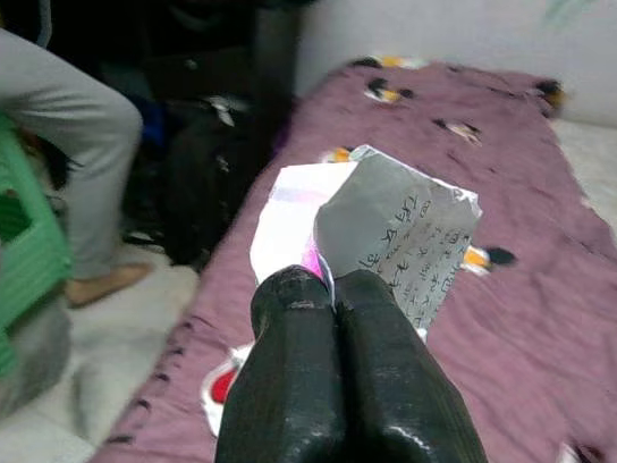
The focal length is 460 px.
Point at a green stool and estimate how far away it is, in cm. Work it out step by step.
Location: (14, 274)
Endpoints: (4, 375), (29, 157)
Span in the image = √((29 - 4)² + (375 - 157)²) = 219 px
Real span ≈ 44.6 cm
Distance from the camera = focal length · real span / span in the image = 460 · 44.6 / 219 = 93.7 cm
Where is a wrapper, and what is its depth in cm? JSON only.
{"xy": [382, 233], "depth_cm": 12.2}
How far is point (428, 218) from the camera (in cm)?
12.8
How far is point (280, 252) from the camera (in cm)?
11.0
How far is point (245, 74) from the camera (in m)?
1.07
